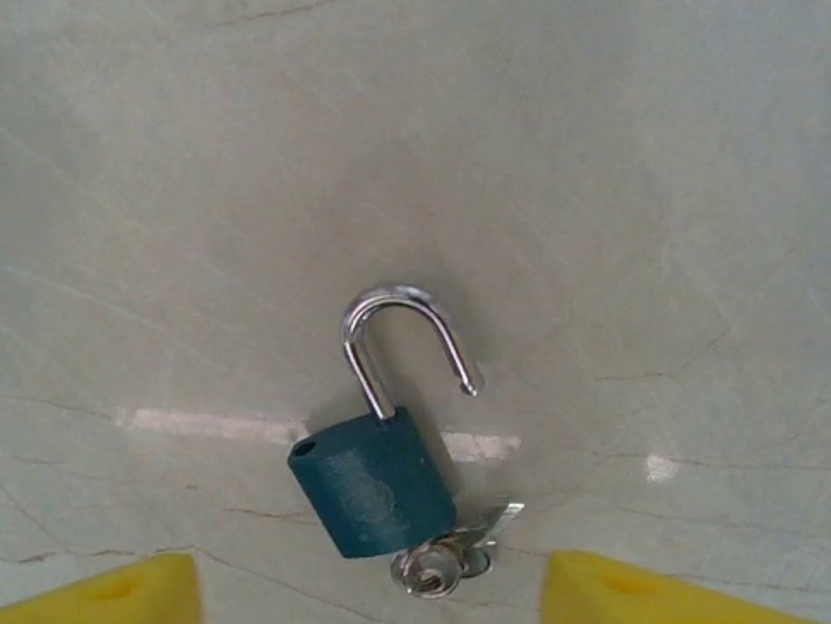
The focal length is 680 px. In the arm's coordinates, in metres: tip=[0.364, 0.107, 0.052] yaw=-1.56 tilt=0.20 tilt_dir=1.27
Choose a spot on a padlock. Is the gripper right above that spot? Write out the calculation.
Padlock: at (369, 477)
Spot straight below the gripper: (400, 467)
Offset right in the image ≈ -0.006 m
Offset up in the image ≈ -0.003 m
Image right, in the arm's axes = (cos(yaw), sin(yaw)) = (cos(-1.56), sin(-1.56)) = (0.011, -1.000)
Image up, in the arm's axes = (-sin(yaw), cos(yaw)) = (1.000, 0.011)
Move = offset right × image right + offset up × image up = -0.006 × (0.011, -1.000) + (-0.003) × (1.000, 0.011) = (-0.003, 0.006) m
Goal = tip + move = (0.364, 0.107) + (-0.003, 0.006) = (0.361, 0.113) m
Length of the move = √((-0.003)² + 0.006²) = 0.007 m
Lined up (within 0.02 m)? 0.007 < 0.02, so yes
